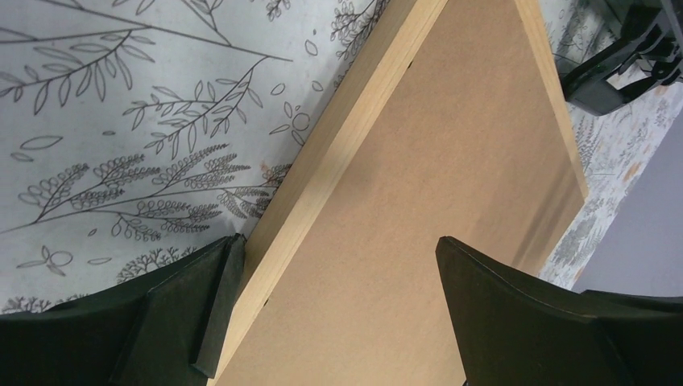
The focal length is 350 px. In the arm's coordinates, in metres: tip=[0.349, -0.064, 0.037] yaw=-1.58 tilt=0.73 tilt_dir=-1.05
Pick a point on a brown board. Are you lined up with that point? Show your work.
Brown board: pixel (461, 172)
Spot straight below the gripper: (316, 222)
Gap right in the picture ≈ 0.112 m
Gap up in the picture ≈ -0.007 m (measured parallel to the ground, though from here the point appears above the landing spot)
Picture right, in the arm's axes = (cos(yaw), sin(yaw)) = (cos(-1.58), sin(-1.58)) = (-0.009, -1.000)
Picture up, in the arm's axes = (-sin(yaw), cos(yaw)) = (1.000, -0.009)
Move = gap right × picture right + gap up × picture up = 0.112 × (-0.009, -1.000) + (-0.007) × (1.000, -0.009) = (-0.008, -0.112) m
Goal = tip + move = (0.349, -0.064) + (-0.008, -0.112) = (0.341, -0.176) m
Length of the move = √((-0.008)² + (-0.112)²) = 0.112 m
Lined up (within 0.02 m)? 0.112 ≥ 0.02, so no
